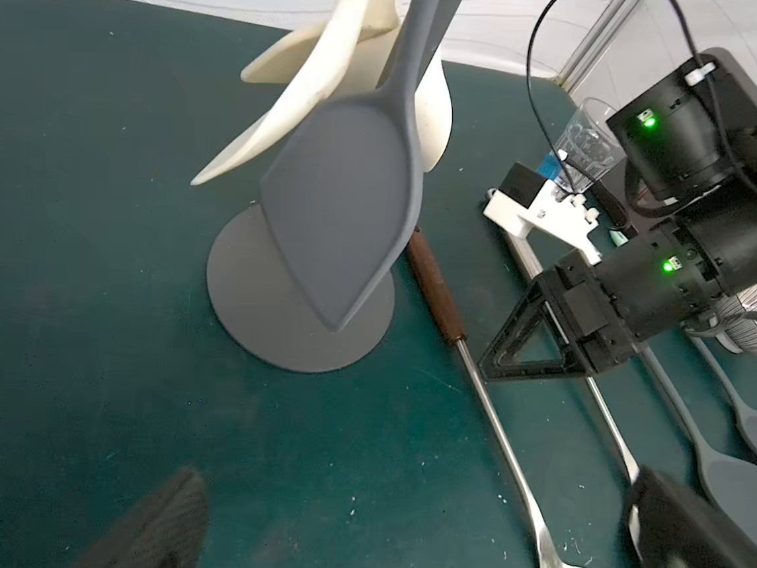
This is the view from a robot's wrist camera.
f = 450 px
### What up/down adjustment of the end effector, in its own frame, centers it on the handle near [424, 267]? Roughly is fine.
The gripper should go 0.09m down.

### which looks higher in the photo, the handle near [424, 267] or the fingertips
In the photo, the handle near [424, 267] appears higher than the fingertips.

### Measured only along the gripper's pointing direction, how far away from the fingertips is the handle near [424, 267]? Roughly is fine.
Around 0.26m to go.

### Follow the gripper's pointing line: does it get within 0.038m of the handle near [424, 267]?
No

